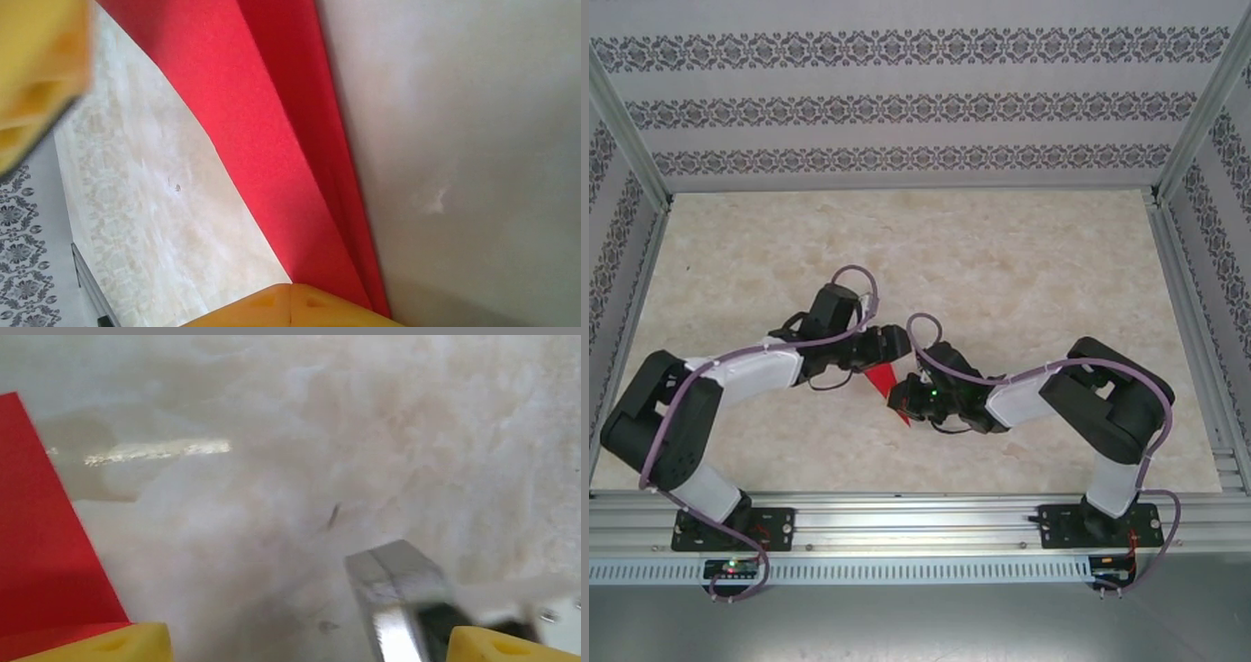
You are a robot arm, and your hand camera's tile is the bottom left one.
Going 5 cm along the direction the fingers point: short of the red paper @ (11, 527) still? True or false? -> False.
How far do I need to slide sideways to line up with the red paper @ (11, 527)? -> For the red paper @ (11, 527): 3.0 in to the left.
